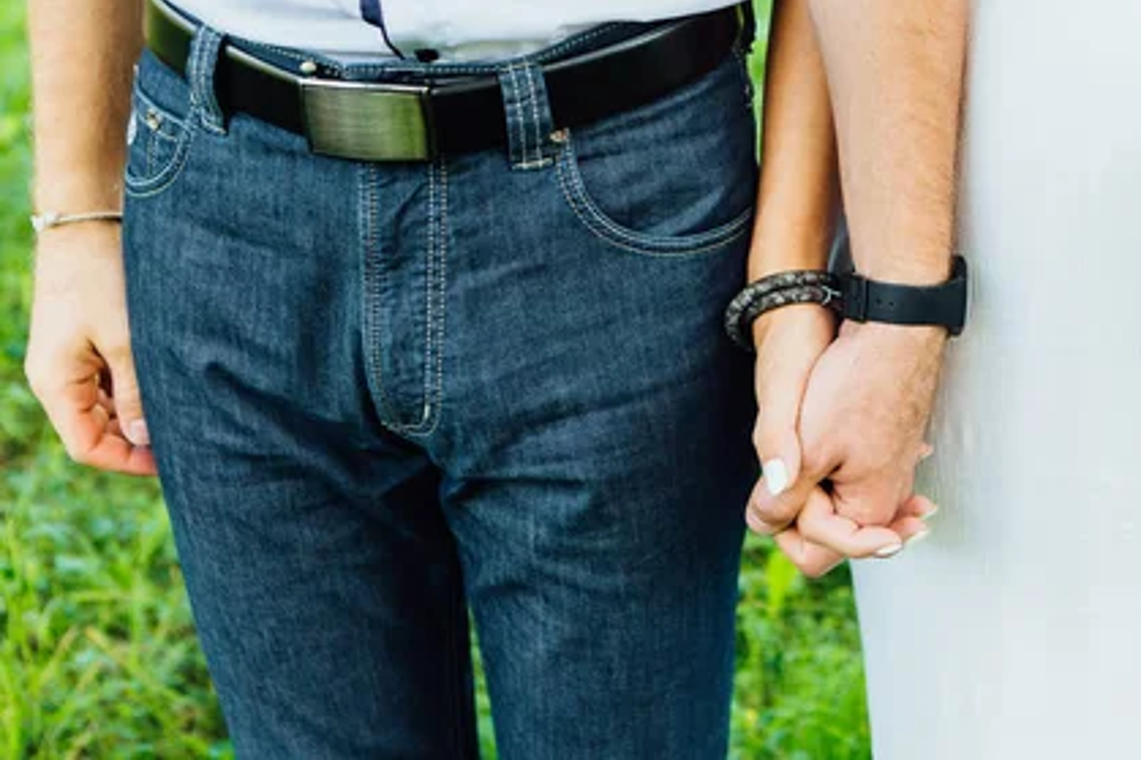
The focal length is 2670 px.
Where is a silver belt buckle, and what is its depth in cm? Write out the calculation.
Location: (368, 121)
Opposite edges: (300, 107), (431, 132)
Size in the image = √((431 - 300)² + (132 - 107)²) = 133 px
Actual size ≈ 7.2 cm
Depth = focal length × actual size / size in the image = 2670 × 7.2 / 133 = 144.5 cm
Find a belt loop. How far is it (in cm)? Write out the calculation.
Location: (205, 77)
Opposite edges: (202, 23), (208, 129)
Size in the image = √((208 - 202)² + (129 - 23)²) = 106 px
Actual size ≈ 5.9 cm
Depth = focal length × actual size / size in the image = 2670 × 5.9 / 106 = 148.6 cm
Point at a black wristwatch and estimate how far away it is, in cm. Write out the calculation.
Location: (908, 301)
Opposite edges: (840, 298), (968, 301)
Size in the image = √((968 - 840)² + (301 - 298)²) = 128 px
Actual size ≈ 7.0 cm
Depth = focal length × actual size / size in the image = 2670 × 7.0 / 128 = 146.0 cm
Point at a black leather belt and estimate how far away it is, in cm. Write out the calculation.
Location: (453, 99)
Opposite edges: (170, 66), (747, 34)
Size in the image = √((747 - 170)² + (66 - 34)²) = 578 px
Actual size ≈ 31.7 cm
Depth = focal length × actual size / size in the image = 2670 × 31.7 / 578 = 146.4 cm
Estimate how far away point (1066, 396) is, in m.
1.49
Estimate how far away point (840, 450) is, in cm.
147.9
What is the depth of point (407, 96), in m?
1.45
